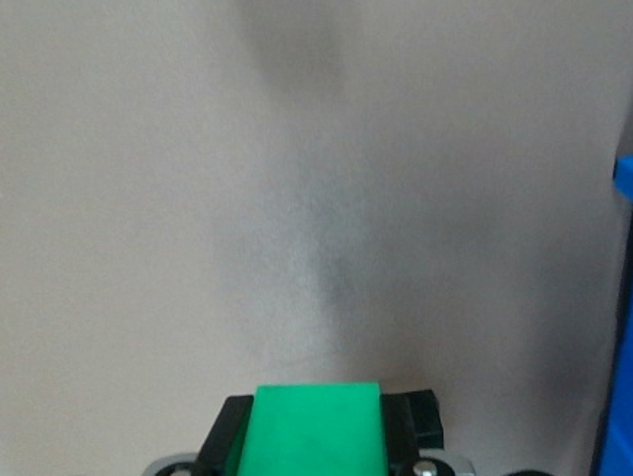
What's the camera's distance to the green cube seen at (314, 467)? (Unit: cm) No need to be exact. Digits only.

13

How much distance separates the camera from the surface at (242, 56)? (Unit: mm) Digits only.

249

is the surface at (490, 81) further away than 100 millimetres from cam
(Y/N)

Y

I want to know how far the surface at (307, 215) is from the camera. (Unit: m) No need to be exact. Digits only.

0.29

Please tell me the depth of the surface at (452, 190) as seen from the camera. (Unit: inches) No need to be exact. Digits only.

11

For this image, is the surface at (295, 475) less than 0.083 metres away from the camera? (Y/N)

N

